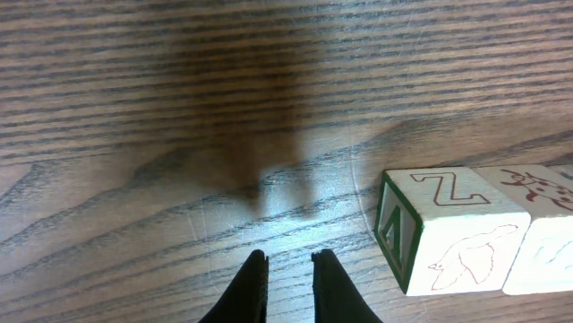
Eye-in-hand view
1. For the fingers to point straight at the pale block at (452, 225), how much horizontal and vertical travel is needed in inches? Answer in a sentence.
It needs 1.8 in right and 0.9 in up.
